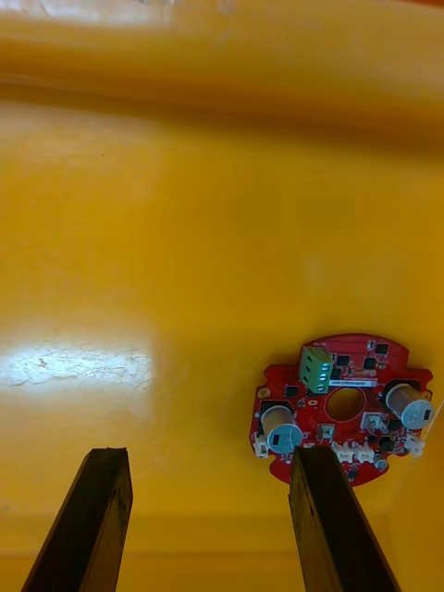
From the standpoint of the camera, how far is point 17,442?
18.5cm

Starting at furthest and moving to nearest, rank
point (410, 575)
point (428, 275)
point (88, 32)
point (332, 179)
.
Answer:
1. point (410, 575)
2. point (428, 275)
3. point (332, 179)
4. point (88, 32)

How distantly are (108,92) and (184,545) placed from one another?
25.9cm

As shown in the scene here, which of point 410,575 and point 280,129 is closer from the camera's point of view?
point 280,129

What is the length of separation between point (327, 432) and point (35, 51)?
199 mm

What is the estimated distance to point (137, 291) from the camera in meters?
0.154

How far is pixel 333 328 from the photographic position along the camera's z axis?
0.169 meters

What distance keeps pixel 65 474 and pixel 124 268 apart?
12.8cm

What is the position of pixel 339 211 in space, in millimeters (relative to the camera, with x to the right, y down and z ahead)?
(50, -30, 145)

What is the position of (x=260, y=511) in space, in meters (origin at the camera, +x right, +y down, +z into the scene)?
(0.029, 0.140, 0.224)

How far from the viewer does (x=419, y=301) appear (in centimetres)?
16.6

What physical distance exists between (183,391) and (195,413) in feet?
0.052

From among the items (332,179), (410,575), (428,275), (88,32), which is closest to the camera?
(88,32)

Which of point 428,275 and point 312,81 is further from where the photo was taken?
point 428,275

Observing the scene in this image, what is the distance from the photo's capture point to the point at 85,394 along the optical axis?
0.574 feet

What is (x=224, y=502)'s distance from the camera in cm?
21.7

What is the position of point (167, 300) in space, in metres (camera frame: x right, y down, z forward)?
(-0.019, 0.006, 0.156)

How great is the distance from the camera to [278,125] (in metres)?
0.130

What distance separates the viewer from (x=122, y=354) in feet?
0.546

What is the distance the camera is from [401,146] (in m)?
0.136

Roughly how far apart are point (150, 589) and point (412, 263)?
24.4cm

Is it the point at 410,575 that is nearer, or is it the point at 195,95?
the point at 195,95

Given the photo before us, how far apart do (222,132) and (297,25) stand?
40mm
